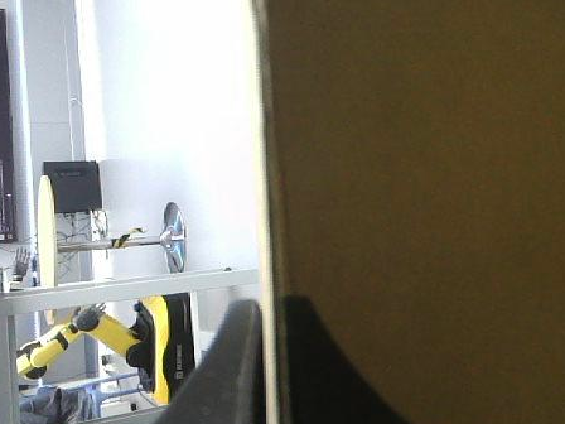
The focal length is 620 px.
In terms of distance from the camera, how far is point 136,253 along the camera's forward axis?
3831mm

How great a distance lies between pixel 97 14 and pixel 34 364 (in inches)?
111.03

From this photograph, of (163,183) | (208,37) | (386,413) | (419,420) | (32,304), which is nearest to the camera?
(386,413)

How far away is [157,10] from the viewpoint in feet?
10.746

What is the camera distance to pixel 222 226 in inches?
103.98

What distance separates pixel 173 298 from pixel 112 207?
70.49 inches

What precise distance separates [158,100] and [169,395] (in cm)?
153.3

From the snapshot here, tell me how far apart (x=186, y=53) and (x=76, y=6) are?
2.523 m

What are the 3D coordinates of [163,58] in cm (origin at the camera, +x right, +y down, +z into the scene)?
(-62.8, -81.0, 324.0)

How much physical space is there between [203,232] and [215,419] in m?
2.799

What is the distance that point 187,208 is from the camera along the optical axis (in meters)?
3.032

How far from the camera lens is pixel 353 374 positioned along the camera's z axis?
0.089 m

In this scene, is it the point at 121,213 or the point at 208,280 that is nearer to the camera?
the point at 208,280

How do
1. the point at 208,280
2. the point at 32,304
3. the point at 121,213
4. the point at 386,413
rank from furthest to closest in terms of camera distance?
the point at 121,213, the point at 208,280, the point at 32,304, the point at 386,413

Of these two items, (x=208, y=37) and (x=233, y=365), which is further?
(x=208, y=37)

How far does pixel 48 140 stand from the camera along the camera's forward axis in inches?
186.89

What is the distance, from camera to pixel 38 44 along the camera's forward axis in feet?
15.616

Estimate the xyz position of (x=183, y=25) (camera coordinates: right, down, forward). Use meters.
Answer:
(-0.472, -0.889, 2.927)

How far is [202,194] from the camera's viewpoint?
2.837 m

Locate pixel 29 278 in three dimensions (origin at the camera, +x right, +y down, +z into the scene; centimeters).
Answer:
(-137.4, 35.9, 339.1)

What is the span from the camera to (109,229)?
15.077ft

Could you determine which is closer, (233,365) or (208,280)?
(233,365)

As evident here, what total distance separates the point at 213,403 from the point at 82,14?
530.6cm
